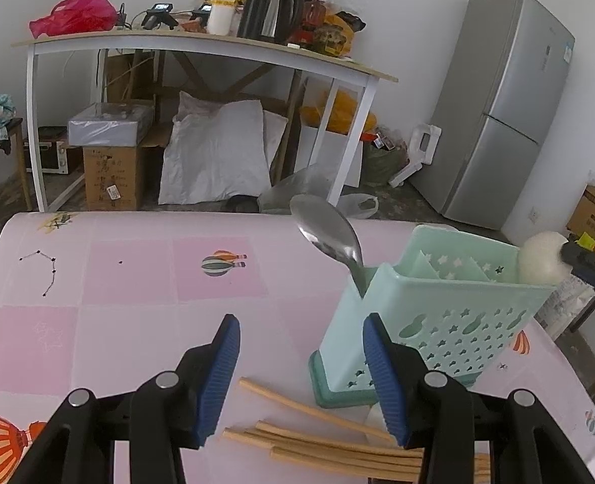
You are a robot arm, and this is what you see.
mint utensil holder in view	Yep
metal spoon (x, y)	329,232
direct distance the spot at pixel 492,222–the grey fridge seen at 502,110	0.840 m
